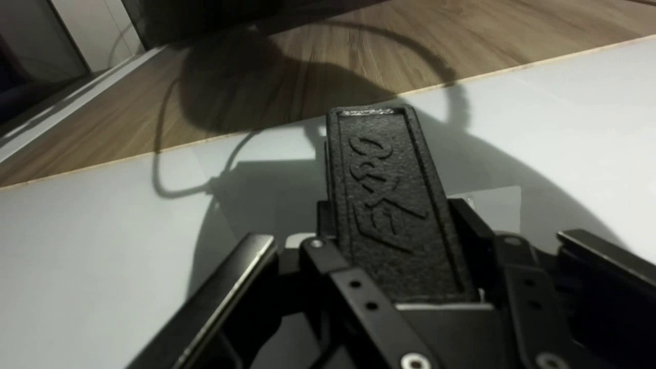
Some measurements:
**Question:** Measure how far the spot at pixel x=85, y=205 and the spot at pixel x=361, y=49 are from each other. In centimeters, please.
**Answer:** Approximately 44.3 cm

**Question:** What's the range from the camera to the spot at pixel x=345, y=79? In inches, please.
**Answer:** Approximately 19.9 in

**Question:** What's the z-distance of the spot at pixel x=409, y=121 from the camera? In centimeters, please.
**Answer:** Approximately 19.3 cm

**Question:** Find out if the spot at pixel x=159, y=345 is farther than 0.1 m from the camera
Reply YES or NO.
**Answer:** NO

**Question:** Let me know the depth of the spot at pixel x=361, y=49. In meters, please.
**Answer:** Approximately 0.604 m

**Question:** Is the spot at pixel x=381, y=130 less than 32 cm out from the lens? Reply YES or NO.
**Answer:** YES

